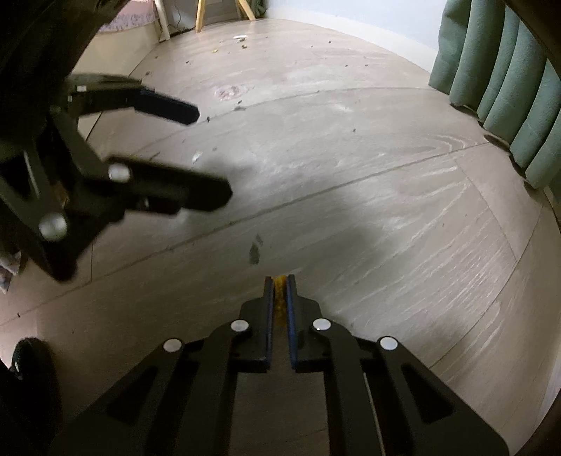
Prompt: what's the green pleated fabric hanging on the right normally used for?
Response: It looks like a curtain, normally used to block light or give privacy.

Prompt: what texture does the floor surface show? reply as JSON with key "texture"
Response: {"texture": "wood grain"}

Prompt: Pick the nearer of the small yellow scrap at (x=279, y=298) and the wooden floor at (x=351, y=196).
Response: small yellow scrap

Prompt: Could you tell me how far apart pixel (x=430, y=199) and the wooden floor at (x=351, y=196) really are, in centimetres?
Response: 8.2

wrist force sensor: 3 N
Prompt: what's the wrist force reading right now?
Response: 3 N

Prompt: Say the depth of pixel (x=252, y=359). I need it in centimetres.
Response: 6.4

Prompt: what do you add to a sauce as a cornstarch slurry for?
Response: To thicken it

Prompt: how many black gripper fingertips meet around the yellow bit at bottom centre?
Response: Two fingertips meet around it.

